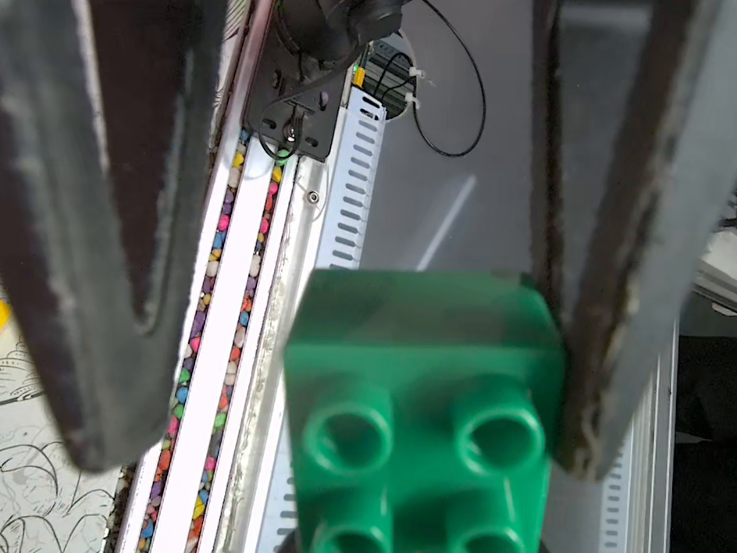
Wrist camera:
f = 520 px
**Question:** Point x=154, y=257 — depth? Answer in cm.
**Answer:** ~7.2 cm

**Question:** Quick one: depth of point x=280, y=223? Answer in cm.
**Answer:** ~41.5 cm

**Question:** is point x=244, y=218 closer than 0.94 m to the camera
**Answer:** yep

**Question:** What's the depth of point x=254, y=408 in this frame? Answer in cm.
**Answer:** ~39.3 cm

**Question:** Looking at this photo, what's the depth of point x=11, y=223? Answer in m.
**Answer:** ~0.052 m

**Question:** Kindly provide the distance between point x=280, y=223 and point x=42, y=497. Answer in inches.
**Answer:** ~8.6 in

